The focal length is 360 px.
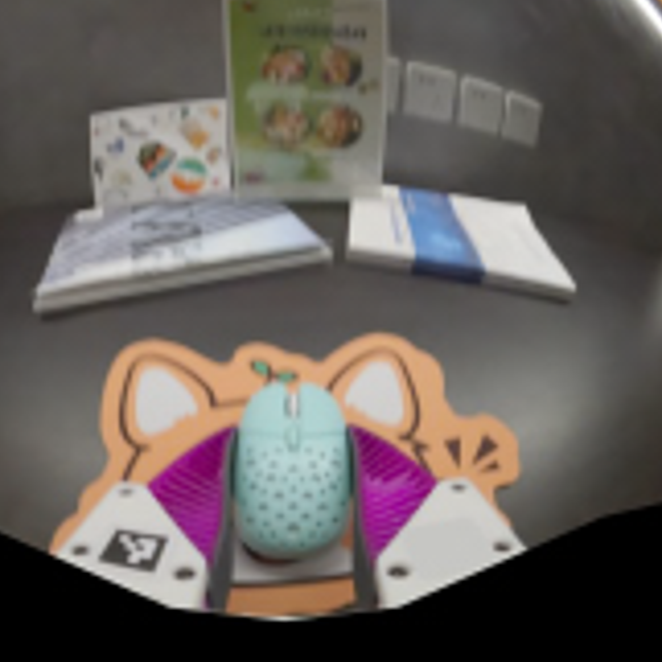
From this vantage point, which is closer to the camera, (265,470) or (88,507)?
(265,470)

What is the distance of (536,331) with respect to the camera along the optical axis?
331 mm

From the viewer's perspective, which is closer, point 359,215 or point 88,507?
point 88,507

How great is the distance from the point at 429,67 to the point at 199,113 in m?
0.370

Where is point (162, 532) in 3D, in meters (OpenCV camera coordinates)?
(-0.041, 0.054, 0.075)

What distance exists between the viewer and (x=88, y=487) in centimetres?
15.7

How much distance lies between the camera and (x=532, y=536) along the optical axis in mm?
167

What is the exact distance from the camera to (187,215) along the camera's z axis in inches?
16.32

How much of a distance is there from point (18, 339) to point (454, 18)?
72.8cm

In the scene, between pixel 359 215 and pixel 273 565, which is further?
pixel 359 215

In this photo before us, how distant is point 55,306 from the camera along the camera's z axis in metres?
0.257

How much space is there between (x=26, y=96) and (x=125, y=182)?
0.283 meters

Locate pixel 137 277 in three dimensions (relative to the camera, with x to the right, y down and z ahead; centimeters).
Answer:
(-17.4, -4.6, 29.1)

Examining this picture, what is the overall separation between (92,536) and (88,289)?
0.275 metres

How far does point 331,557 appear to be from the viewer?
0.506 ft

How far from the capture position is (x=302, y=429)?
139 mm

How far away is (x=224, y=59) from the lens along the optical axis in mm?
393

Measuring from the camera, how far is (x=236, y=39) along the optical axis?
327mm

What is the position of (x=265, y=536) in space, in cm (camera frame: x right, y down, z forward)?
(-2.2, 7.9, 11.9)

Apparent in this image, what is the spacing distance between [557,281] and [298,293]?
1.043ft

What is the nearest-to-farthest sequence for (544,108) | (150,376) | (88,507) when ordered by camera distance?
(88,507)
(150,376)
(544,108)

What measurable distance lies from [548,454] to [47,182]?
0.774m

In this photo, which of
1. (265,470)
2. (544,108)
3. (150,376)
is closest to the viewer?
(265,470)
